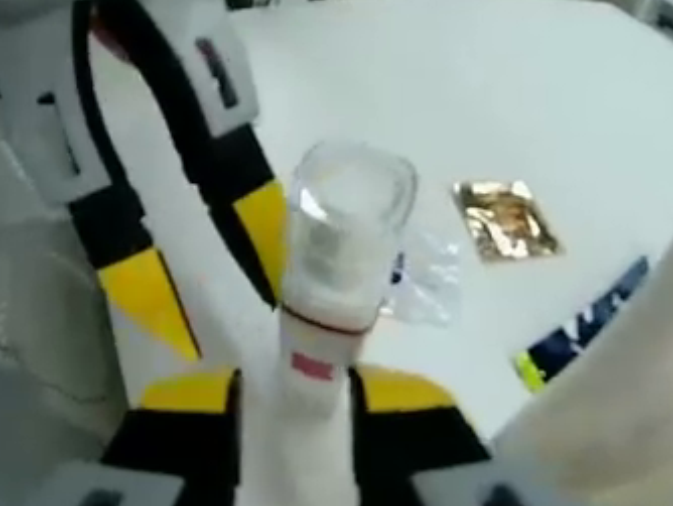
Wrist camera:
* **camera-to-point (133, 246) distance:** 4.6 inches
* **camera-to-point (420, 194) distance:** 10.6 inches
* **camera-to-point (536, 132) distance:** 13.0 inches
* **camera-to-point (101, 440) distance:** 6.2 inches
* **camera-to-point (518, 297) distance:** 8.8 inches
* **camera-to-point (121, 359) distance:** 7.0 inches
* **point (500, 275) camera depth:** 9.1 inches
